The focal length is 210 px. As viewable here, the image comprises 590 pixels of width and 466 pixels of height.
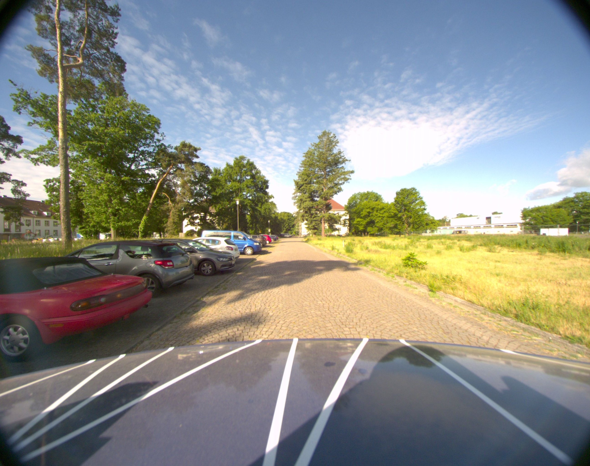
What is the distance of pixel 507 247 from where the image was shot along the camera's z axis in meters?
15.7

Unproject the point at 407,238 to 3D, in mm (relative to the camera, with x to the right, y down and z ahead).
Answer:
(20903, 529, 38844)

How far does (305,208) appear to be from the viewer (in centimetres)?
5541

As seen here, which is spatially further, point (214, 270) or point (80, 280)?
point (214, 270)

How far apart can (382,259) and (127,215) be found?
4374cm

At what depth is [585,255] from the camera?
11262 mm

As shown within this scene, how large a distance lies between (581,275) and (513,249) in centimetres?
901

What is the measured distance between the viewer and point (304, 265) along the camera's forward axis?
10.8 meters

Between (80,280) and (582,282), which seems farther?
(582,282)

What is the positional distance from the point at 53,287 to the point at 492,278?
10896 mm

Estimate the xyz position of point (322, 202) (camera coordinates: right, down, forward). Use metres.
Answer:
(6.69, -8.54, 53.30)

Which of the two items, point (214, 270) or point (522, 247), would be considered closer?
point (214, 270)

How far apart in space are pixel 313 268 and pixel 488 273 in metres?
6.59

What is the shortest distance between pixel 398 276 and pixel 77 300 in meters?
8.10

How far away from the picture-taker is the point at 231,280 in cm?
810

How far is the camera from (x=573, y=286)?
595 cm

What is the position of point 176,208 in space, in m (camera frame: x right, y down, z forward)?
(-22.58, -5.12, 38.95)

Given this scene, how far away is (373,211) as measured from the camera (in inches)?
2420

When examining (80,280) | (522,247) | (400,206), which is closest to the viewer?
(80,280)

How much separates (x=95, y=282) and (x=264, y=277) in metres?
5.05

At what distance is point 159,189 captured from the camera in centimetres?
3877

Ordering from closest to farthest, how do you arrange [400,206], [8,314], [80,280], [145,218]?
[8,314] < [80,280] < [145,218] < [400,206]

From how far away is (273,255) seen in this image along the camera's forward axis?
54.7 feet
